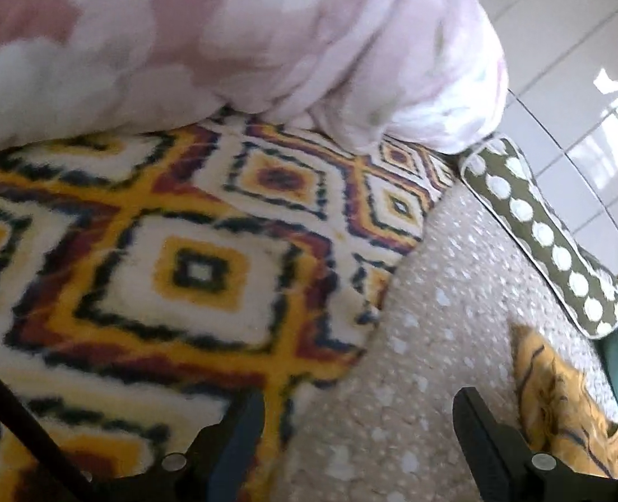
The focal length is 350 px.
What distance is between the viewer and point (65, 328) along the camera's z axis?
11.3 cm

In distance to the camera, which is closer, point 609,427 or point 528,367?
point 528,367

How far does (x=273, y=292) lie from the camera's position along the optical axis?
0.595 ft

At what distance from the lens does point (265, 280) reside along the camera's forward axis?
18.3cm

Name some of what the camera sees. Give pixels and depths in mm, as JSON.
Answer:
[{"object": "pink floral duvet", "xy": [195, 28], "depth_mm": 144}, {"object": "shirt", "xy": [558, 403], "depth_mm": 214}, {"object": "bright diamond-patterned blanket", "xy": [166, 263], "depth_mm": 159}]

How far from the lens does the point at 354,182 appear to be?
1.025ft

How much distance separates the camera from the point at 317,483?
0.121m

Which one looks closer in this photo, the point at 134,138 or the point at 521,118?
the point at 134,138

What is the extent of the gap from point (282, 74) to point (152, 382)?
0.217m

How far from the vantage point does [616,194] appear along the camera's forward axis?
4.707 feet

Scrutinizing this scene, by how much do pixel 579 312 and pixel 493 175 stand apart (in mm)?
267

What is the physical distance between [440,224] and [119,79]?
320 millimetres

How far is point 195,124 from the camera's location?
0.242m

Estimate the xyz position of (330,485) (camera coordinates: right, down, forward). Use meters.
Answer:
(0.006, 0.099, 0.123)

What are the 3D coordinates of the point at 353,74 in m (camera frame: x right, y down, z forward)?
(0.029, -0.136, 0.238)

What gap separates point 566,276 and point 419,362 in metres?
0.405

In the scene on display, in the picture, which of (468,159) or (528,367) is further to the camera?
(468,159)

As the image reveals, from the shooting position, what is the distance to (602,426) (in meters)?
0.301
